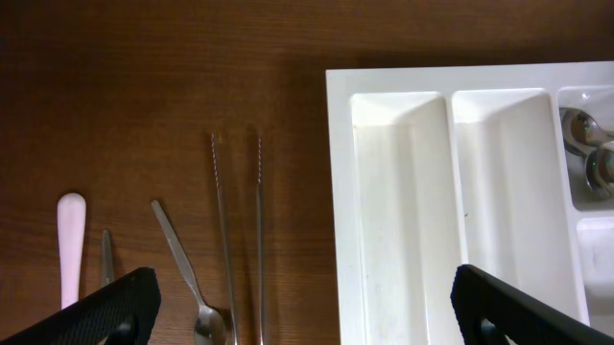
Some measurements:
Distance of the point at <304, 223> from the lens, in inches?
Depth: 10.6 in.

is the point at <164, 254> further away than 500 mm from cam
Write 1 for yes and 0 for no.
0

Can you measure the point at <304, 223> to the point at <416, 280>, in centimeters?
It's about 10.7 cm.

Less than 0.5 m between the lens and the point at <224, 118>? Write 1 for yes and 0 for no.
1

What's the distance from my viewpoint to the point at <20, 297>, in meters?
Maybe 0.257 m.

